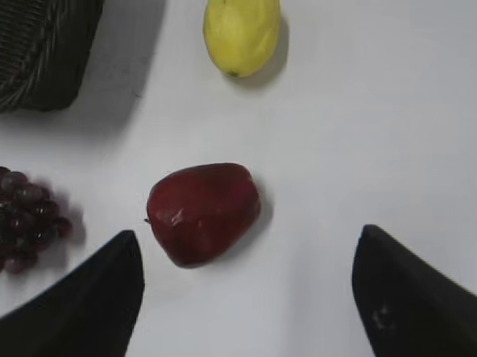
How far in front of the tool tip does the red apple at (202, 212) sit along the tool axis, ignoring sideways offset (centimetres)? Estimated 12.7cm.
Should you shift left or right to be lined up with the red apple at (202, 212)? I'm going with left.
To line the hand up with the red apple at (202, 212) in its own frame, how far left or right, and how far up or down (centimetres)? The gripper should go 2.9cm to the left and 5.4cm down.
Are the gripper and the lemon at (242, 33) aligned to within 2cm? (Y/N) N
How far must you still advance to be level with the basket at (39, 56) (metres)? The basket at (39, 56) is 0.190m ahead.
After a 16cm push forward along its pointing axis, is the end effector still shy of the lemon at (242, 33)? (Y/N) Y
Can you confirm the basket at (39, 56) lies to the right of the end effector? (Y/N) N
